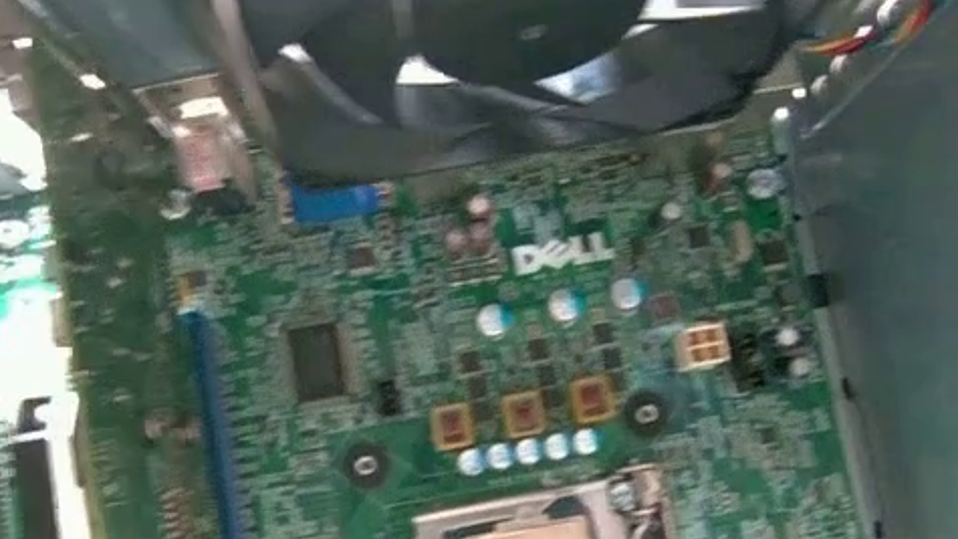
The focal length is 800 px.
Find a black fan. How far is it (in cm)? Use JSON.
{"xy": [406, 35], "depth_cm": 12.0}
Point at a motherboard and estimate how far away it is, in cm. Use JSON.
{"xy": [424, 445], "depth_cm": 21.1}
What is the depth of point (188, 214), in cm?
21.6
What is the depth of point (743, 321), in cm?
21.4
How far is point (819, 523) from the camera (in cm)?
21.0
